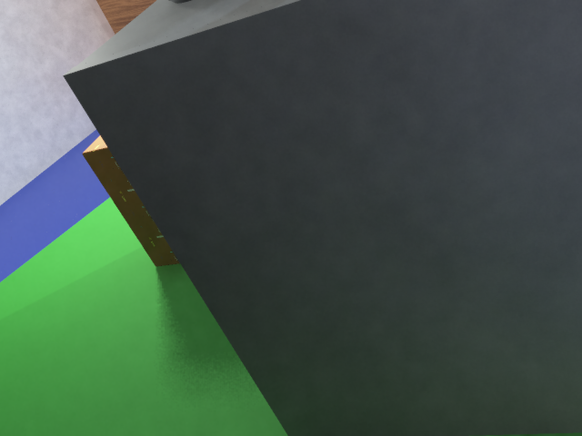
| the point at (391, 434) depth beyond the point at (267, 173) | 12.1 centimeters |
| the point at (139, 204) depth beyond the point at (387, 109) | 45.6 centimeters |
| the point at (152, 302) depth beyond the point at (249, 417) | 21.1 centimeters |
| point-to-point distance the point at (116, 403)–the point at (249, 417) | 16.1 centimeters |
| the point at (116, 403) range from camera | 64.4 centimeters |
| measured distance the point at (391, 434) to the point at (152, 302) | 38.0 centimeters |
